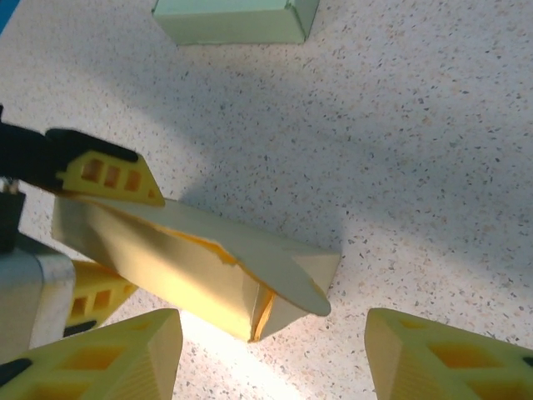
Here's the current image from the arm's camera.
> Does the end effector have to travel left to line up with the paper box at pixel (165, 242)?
yes
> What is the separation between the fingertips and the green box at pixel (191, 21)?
about 11.6 in
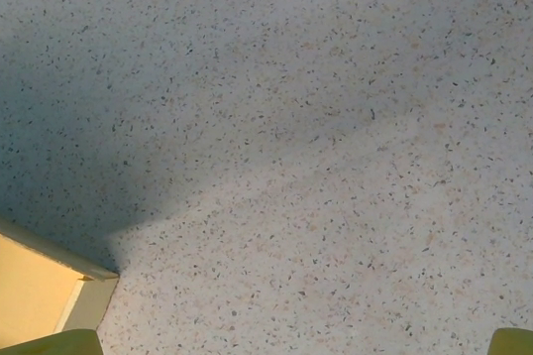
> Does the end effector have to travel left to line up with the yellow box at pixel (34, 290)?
yes
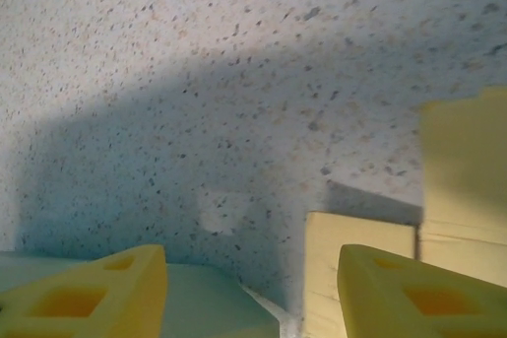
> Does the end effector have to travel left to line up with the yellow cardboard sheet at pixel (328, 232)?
no
